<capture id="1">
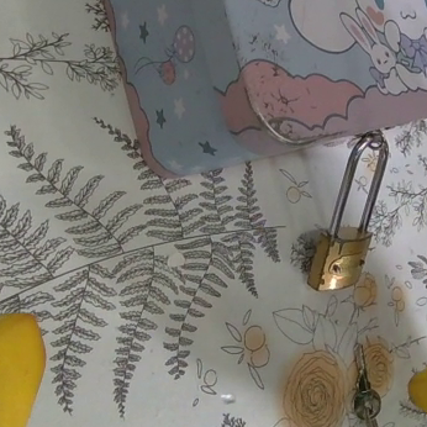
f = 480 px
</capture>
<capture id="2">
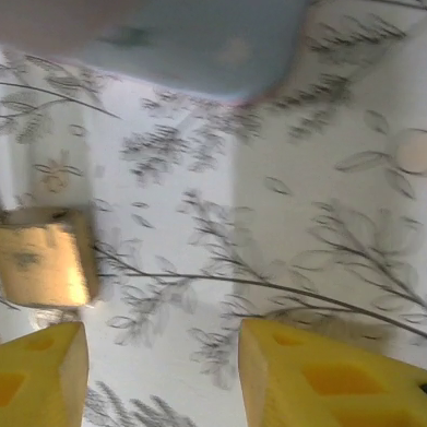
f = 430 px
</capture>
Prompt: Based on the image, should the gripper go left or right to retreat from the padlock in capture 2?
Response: Right.

